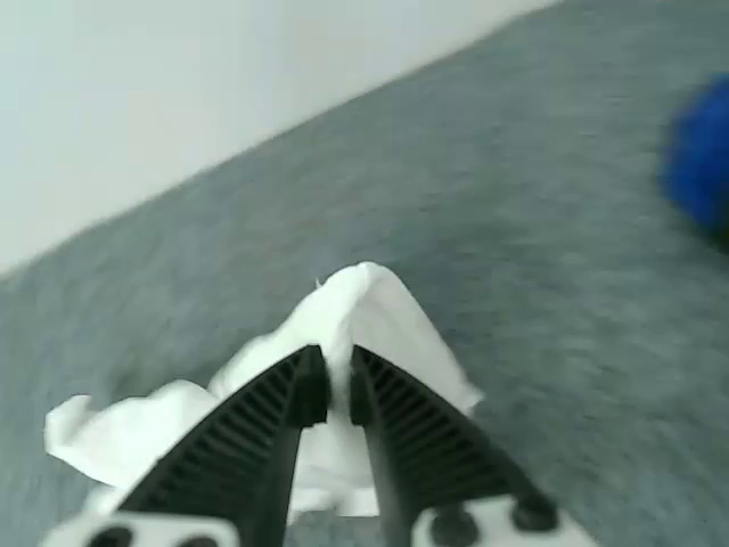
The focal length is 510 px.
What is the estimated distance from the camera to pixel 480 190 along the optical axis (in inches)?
16.39

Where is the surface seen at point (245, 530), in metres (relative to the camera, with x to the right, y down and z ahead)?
(-0.018, 0.038, 0.077)

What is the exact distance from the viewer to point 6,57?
12.86 inches

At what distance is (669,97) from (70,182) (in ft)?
1.628

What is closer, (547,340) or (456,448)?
(456,448)

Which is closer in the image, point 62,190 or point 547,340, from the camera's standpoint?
point 547,340

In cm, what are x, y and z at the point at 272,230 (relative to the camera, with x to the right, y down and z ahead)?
(-7.7, -3.8, 43.4)

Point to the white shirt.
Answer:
(365, 313)

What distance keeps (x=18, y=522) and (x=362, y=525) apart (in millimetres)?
252

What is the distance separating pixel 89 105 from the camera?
37.8 centimetres

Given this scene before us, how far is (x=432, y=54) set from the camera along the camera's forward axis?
1.571ft

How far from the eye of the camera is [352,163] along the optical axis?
1.473 ft

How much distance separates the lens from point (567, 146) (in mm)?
420

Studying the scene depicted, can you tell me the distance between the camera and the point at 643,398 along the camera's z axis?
1.096ft

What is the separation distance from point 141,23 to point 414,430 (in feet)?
1.163

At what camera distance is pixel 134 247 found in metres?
0.451

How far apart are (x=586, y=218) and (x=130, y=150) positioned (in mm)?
366

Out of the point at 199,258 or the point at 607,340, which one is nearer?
the point at 607,340
